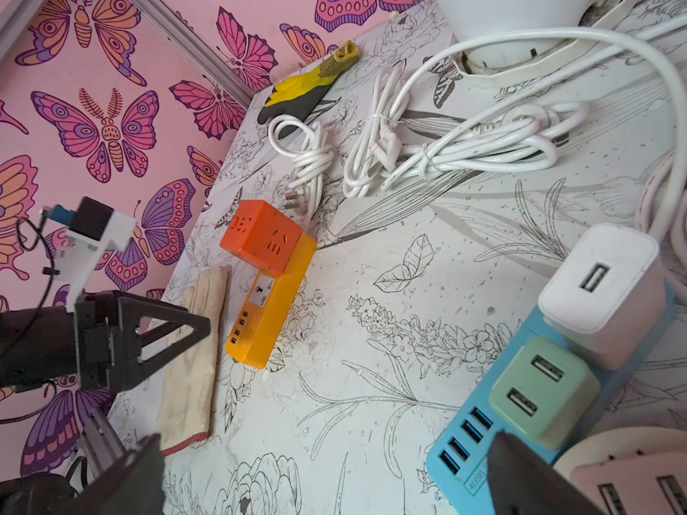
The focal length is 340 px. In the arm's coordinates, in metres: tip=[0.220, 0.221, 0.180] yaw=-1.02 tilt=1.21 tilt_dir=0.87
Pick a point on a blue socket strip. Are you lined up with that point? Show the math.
Blue socket strip: pixel (465, 469)
Where the gripper would land if it went straight down: (513, 496)
Offset right in the picture ≈ -0.014 m
Offset up in the picture ≈ 0.011 m
Picture right, in the arm's axes = (cos(yaw), sin(yaw)) = (cos(-1.02), sin(-1.02)) = (0.523, -0.852)
Picture up, in the arm's axes = (-sin(yaw), cos(yaw)) = (0.852, 0.523)
Move = offset right × picture right + offset up × picture up = -0.014 × (0.523, -0.852) + 0.011 × (0.852, 0.523) = (0.002, 0.018) m
New position = tip + move = (0.220, 0.221) + (0.002, 0.018) = (0.222, 0.239) m
Distance to move = √(0.002² + 0.018²) = 0.018 m
Lined up (within 0.02 m)? 0.018 < 0.02, so yes
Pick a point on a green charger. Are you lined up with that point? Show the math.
Green charger: pixel (542, 389)
Where the gripper would land if it went straight down: (513, 496)
Offset right in the picture ≈ 0.044 m
Offset up in the picture ≈ 0.032 m
Picture right, in the arm's axes = (cos(yaw), sin(yaw)) = (cos(-1.02), sin(-1.02)) = (0.523, -0.852)
Picture up, in the arm's axes = (-sin(yaw), cos(yaw)) = (0.852, 0.523)
Move = offset right × picture right + offset up × picture up = 0.044 × (0.523, -0.852) + 0.032 × (0.852, 0.523) = (0.050, -0.021) m
New position = tip + move = (0.220, 0.221) + (0.050, -0.021) = (0.270, 0.200) m
Distance to move = √(0.050² + (-0.021)²) = 0.054 m
Lined up (within 0.02 m)? 0.054 ≥ 0.02, so no
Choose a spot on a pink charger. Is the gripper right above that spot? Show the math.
Pink charger: pixel (653, 494)
Where the gripper would land if it went straight down: (513, 496)
Offset right in the picture ≈ 0.066 m
Offset up in the picture ≈ -0.005 m
Picture right, in the arm's axes = (cos(yaw), sin(yaw)) = (cos(-1.02), sin(-1.02)) = (0.523, -0.852)
Picture up, in the arm's axes = (-sin(yaw), cos(yaw)) = (0.852, 0.523)
Move = offset right × picture right + offset up × picture up = 0.066 × (0.523, -0.852) + (-0.005) × (0.852, 0.523) = (0.030, -0.059) m
New position = tip + move = (0.220, 0.221) + (0.030, -0.059) = (0.250, 0.162) m
Distance to move = √(0.030² + (-0.059)²) = 0.066 m
Lined up (within 0.02 m)? 0.066 ≥ 0.02, so no
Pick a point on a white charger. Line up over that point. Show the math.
White charger: pixel (600, 279)
Where the gripper would land if it went straight down: (513, 496)
Offset right in the picture ≈ 0.079 m
Offset up in the picture ≈ 0.064 m
Picture right, in the arm's axes = (cos(yaw), sin(yaw)) = (cos(-1.02), sin(-1.02)) = (0.523, -0.852)
Picture up, in the arm's axes = (-sin(yaw), cos(yaw)) = (0.852, 0.523)
Move = offset right × picture right + offset up × picture up = 0.079 × (0.523, -0.852) + 0.064 × (0.852, 0.523) = (0.096, -0.034) m
New position = tip + move = (0.220, 0.221) + (0.096, -0.034) = (0.316, 0.187) m
Distance to move = √(0.096² + (-0.034)²) = 0.102 m
Lined up before moving (within 0.02 m)? 0.102 ≥ 0.02, so no
